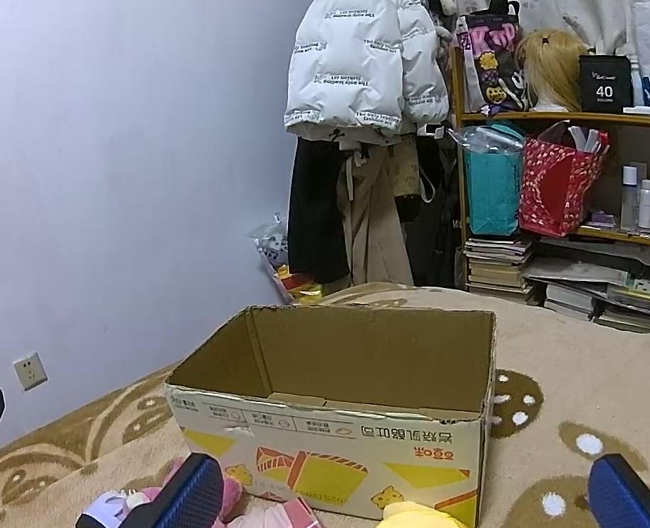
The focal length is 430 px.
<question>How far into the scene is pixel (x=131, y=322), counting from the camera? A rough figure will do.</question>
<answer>126 centimeters</answer>
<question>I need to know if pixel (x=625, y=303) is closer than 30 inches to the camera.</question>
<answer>No</answer>
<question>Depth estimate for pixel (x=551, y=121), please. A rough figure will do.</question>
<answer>104 centimeters</answer>
